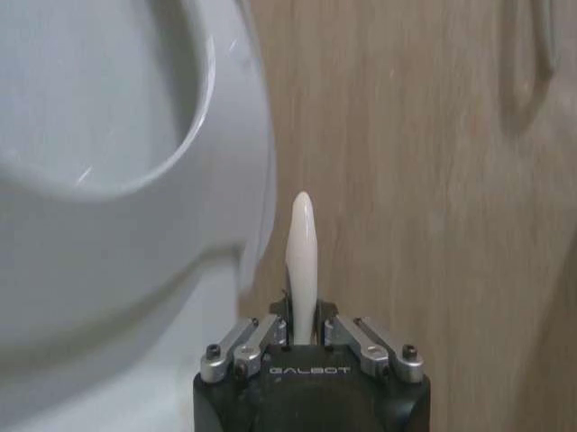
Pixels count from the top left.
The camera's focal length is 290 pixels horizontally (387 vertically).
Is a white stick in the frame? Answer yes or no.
Yes
